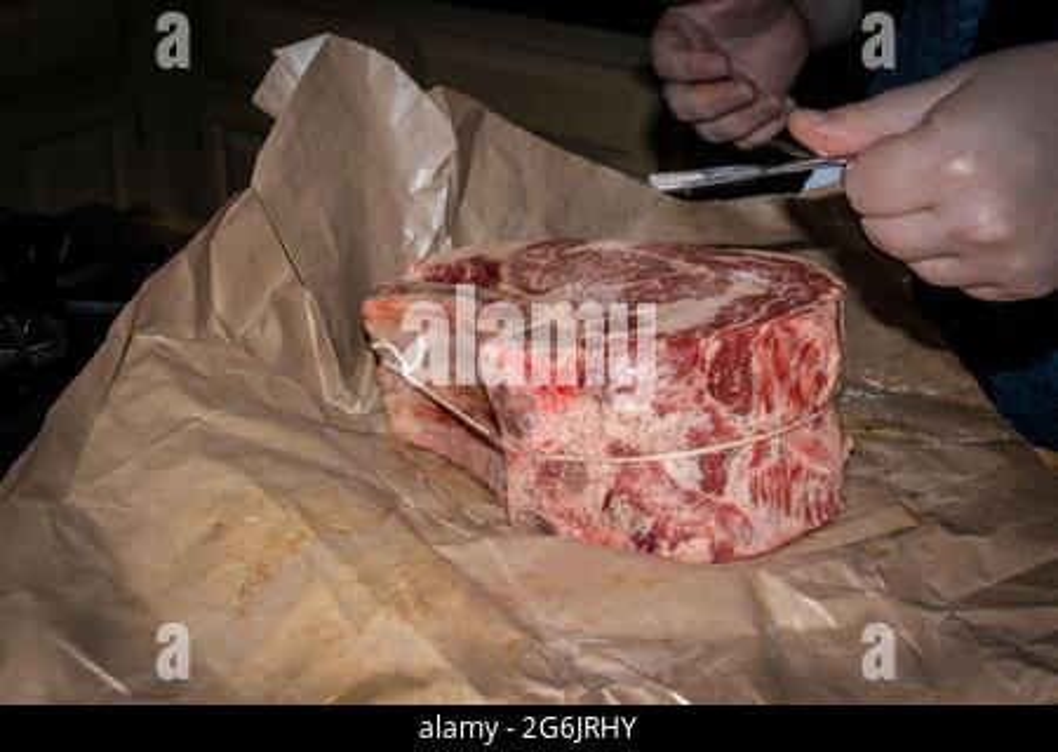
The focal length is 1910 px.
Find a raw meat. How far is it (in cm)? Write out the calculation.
Pixel: (687, 428)
Opposite edges: (372, 339), (838, 428)
Size in the image = √((838 − 372)² + (428 − 339)²) = 474 px
True size ≈ 20.0 cm
Distance from the camera = focal length × true size / size in the image = 1910 × 20.0 / 474 = 80.6 cm
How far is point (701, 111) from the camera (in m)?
0.997
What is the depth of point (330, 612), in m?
0.731
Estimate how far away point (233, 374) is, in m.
0.840
